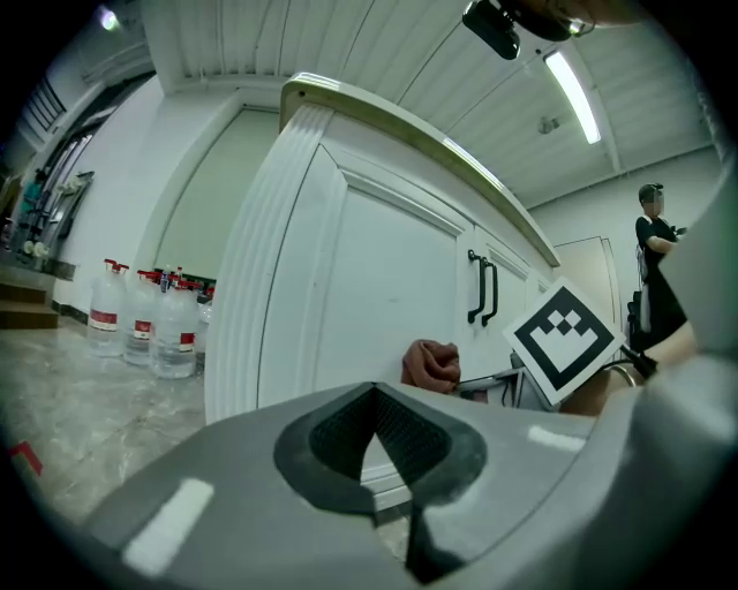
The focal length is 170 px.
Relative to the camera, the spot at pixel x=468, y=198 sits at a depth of 11.3 inches.
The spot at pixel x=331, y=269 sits 6.8 inches from the camera.
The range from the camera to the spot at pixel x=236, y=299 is 5.2 inches.
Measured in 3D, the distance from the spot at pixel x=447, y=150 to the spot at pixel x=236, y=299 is 14.9 inches.
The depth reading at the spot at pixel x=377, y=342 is 7.4 inches.
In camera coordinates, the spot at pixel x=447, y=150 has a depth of 9.4 inches.
